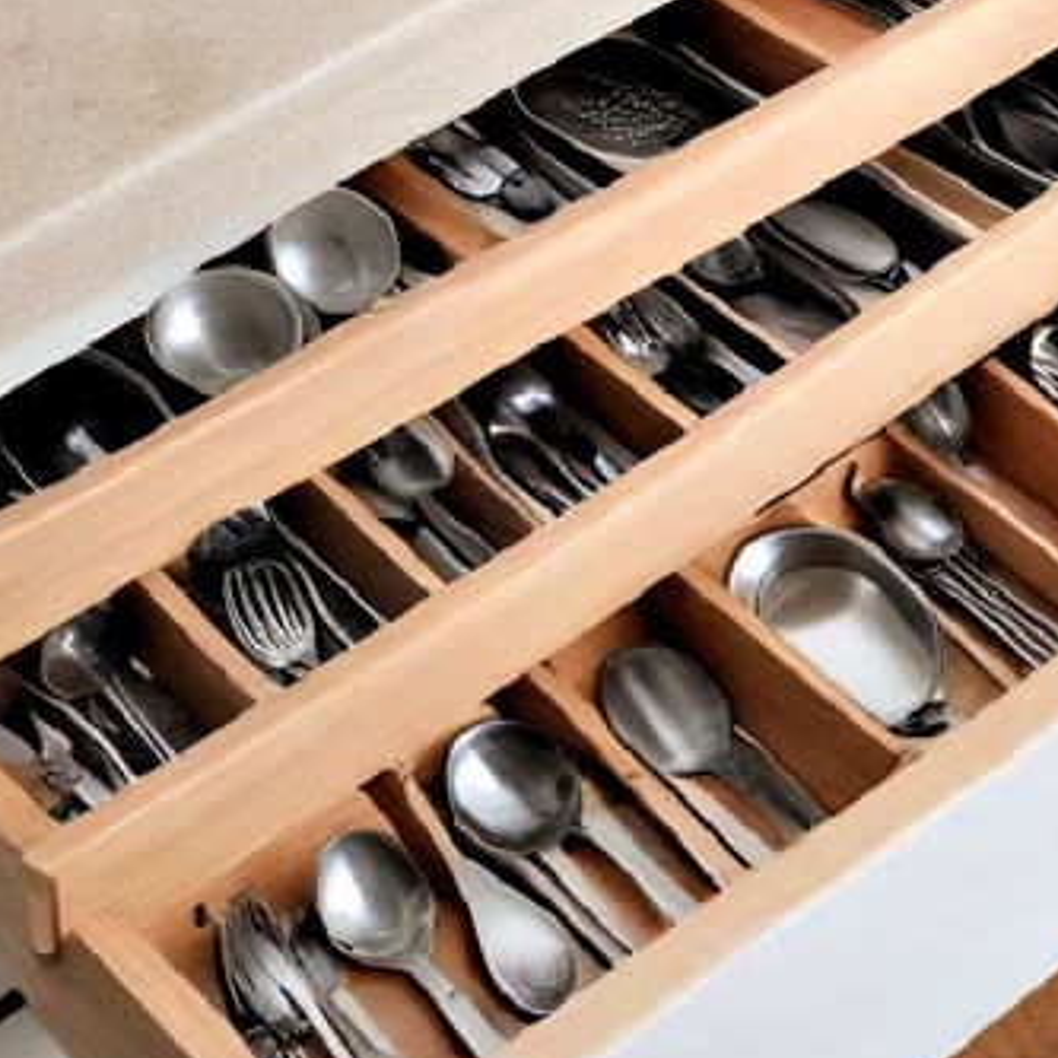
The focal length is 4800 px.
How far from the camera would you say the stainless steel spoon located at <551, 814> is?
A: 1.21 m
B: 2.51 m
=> B
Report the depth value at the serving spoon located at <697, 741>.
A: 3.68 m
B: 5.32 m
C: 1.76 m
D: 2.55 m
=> D
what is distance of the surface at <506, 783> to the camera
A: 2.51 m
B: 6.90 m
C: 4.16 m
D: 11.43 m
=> A
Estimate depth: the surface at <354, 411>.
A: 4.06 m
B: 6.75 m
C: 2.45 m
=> C
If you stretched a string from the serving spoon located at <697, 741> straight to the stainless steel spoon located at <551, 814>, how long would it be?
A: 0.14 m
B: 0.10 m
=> B
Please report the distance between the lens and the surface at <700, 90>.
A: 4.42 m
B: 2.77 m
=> B
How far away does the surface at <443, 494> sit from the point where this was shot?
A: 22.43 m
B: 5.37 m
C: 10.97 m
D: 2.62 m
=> D
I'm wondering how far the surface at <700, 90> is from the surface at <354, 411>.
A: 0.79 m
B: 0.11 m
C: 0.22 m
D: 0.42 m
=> D
